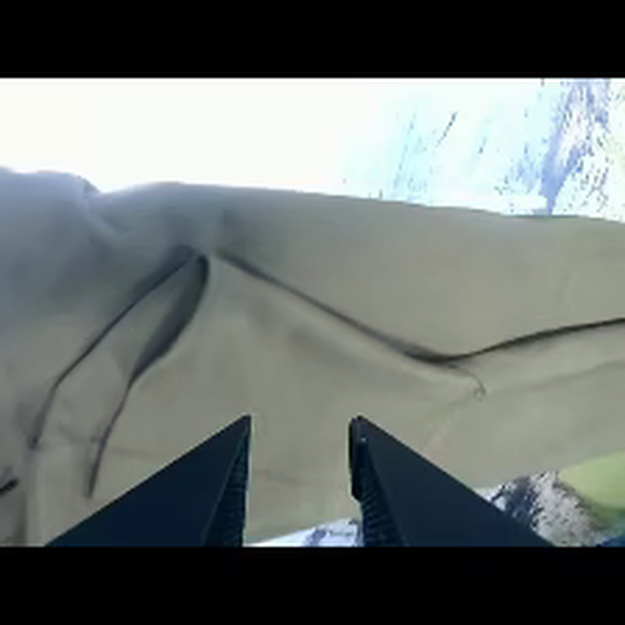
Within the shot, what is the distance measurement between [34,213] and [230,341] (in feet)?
0.357

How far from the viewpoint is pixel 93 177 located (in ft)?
0.853

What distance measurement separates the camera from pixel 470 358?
0.412 metres

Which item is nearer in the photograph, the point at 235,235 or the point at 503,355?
the point at 235,235

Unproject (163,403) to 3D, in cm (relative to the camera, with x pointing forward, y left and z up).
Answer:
(31.9, 6.1, -3.8)

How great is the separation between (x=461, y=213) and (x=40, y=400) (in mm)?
236

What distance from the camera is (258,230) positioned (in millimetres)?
308

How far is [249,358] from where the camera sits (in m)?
0.333

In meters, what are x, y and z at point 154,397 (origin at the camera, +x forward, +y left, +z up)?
(0.316, 0.065, -0.035)

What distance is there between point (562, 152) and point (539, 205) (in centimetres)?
3.2

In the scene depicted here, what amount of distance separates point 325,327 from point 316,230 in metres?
0.053

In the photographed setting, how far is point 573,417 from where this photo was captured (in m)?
0.478

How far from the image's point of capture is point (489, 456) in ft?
1.501

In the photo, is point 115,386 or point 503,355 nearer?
point 115,386

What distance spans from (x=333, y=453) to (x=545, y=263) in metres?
0.178

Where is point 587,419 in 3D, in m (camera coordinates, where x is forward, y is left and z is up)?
(0.486, -0.214, -0.070)

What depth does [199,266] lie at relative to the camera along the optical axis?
30.0 cm

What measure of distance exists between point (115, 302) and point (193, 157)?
70 millimetres

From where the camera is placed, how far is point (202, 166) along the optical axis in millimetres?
281

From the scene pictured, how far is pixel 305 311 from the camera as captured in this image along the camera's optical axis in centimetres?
33.7
